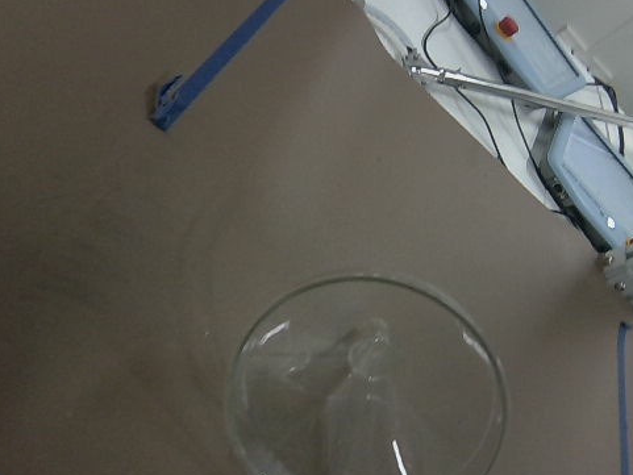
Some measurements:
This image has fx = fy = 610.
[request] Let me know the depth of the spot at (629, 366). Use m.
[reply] 0.496 meters
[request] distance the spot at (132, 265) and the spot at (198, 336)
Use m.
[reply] 0.043 meters
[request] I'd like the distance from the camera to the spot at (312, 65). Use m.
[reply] 0.413 meters
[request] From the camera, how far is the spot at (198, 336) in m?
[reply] 0.277 meters
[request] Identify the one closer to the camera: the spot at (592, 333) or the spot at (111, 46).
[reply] the spot at (111, 46)
